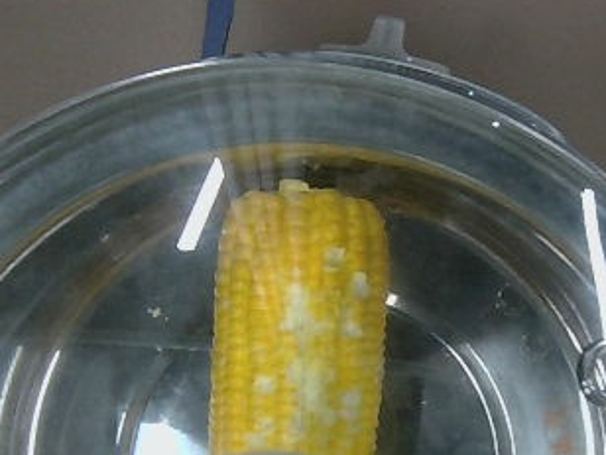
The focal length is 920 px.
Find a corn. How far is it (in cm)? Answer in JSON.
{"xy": [303, 253], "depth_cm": 25.4}
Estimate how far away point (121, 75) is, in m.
0.351
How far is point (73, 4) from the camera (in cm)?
34.9
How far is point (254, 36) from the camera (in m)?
0.353
